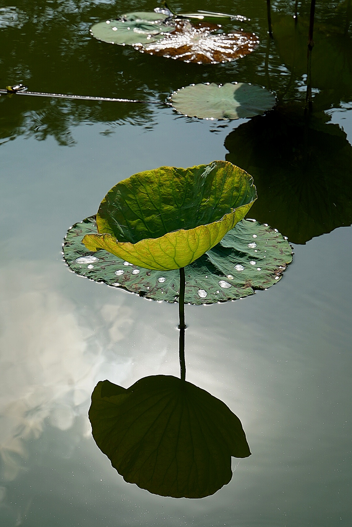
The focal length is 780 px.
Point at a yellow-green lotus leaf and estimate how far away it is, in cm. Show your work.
Position in the image: (171, 213)
Edges: (84, 243), (253, 186)
Size in pixels = sqrt((253 - 84)**2 + (243 - 186)**2) = 178 px
Physical size ~ 26.6 cm
Distance from the camera = focal length * physical size / size in pixels = 780 * 26.6 / 178 = 116.6 cm
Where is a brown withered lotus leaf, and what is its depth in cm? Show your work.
Position in the image: (201, 45)
Edges: (136, 46), (258, 42)
Size in pixels = sqrt((258 - 136)**2 + (46 - 42)**2) = 122 px
Physical size ~ 36.0 cm
Distance from the camera = focal length * physical size / size in pixels = 780 * 36.0 / 122 = 230.2 cm
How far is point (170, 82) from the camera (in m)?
2.07
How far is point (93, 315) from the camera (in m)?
1.25
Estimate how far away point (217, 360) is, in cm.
117.1
